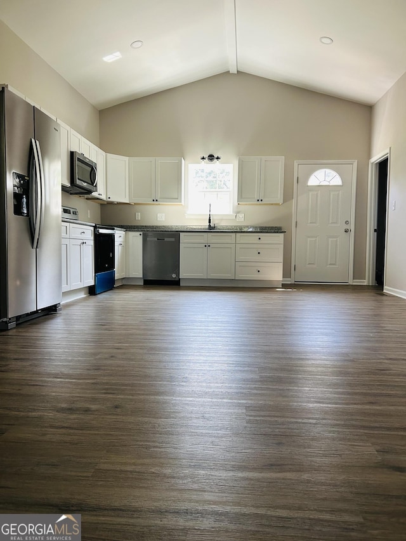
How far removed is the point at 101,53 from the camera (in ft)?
14.6

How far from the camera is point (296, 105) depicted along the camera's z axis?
5910 millimetres

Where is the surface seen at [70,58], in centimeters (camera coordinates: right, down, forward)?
(-162, -261, 436)

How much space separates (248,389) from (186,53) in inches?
198

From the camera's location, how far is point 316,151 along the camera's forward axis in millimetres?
5941

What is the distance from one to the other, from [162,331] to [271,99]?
490cm

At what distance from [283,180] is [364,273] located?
2.08 metres

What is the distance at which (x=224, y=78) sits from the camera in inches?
235

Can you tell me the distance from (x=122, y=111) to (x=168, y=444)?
240 inches

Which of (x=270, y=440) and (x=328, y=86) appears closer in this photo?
(x=270, y=440)

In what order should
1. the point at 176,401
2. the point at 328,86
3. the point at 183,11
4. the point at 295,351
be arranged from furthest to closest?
the point at 328,86
the point at 183,11
the point at 295,351
the point at 176,401

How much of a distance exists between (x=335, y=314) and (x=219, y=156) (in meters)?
3.67

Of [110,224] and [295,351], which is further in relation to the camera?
[110,224]

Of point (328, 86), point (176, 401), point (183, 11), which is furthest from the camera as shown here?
point (328, 86)

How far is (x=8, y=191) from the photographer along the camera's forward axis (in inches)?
102

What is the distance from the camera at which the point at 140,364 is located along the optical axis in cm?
190

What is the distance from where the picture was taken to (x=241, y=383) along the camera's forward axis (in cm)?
164

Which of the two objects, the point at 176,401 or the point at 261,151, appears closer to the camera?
the point at 176,401

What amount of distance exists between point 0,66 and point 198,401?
380 centimetres

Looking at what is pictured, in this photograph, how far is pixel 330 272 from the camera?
6055 millimetres

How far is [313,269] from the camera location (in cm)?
607

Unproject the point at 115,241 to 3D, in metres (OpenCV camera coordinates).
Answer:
(-1.28, -0.41, 5.15)

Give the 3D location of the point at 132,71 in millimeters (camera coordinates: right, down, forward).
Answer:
(-1020, -2864, 5113)
